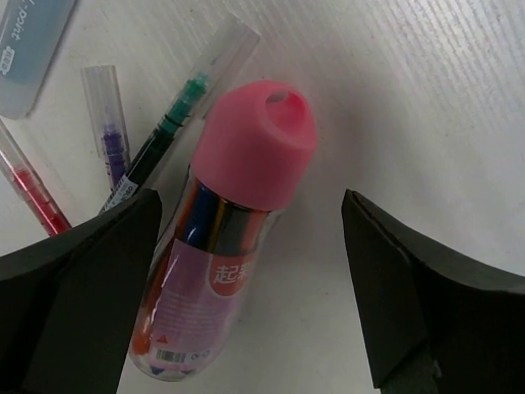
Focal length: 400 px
- Please report the distance between the fingertips and the green pen at pixel (234, 42).
- 6.4 cm
- How far away from the fingertips is the purple-inked pen at pixel (99, 80)?
- 8.8 cm
- How far are the gripper fingertips from the pink cap?
- 2.4 cm
